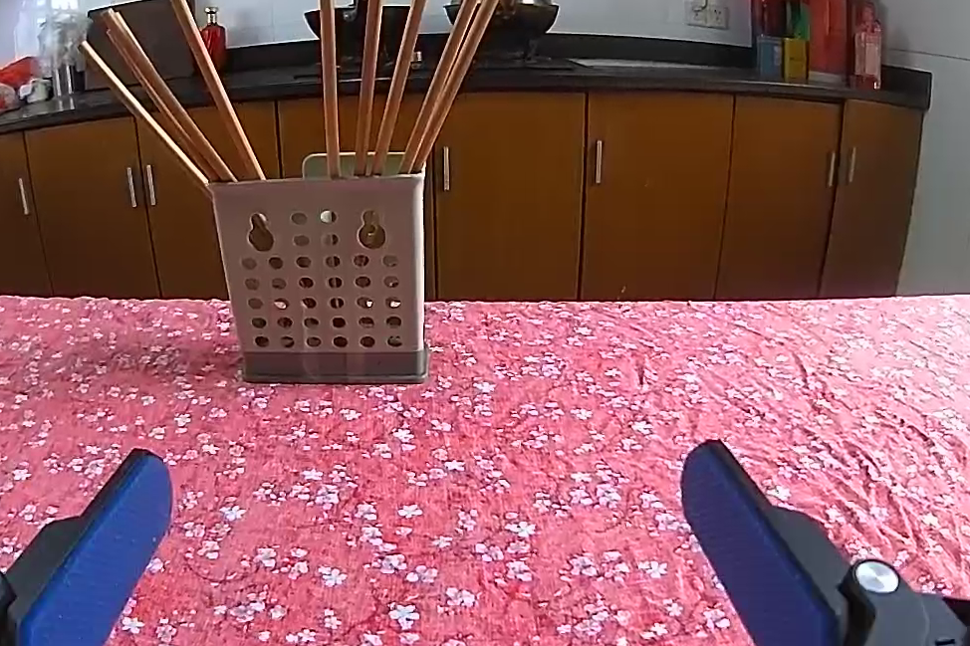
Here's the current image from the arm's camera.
1. The perforated beige utensil holder at [321, 259] less wide than 60 mm?
no
